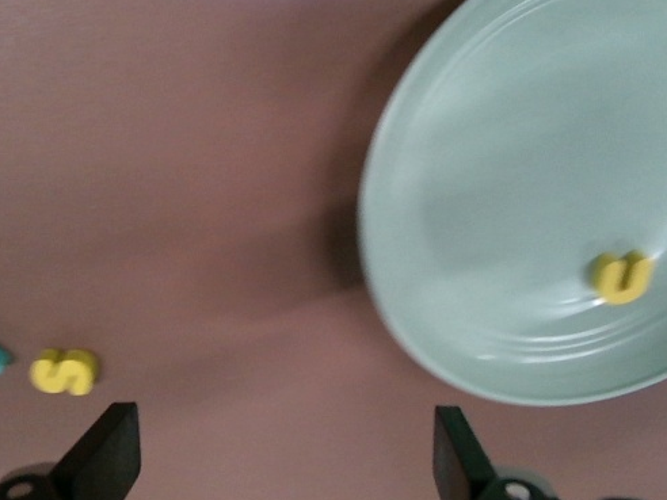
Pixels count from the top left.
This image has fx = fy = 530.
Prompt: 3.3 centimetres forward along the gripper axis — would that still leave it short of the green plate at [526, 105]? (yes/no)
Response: yes

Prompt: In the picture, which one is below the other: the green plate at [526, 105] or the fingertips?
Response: the fingertips

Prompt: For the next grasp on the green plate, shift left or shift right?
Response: right

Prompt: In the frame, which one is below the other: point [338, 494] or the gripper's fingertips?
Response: point [338, 494]

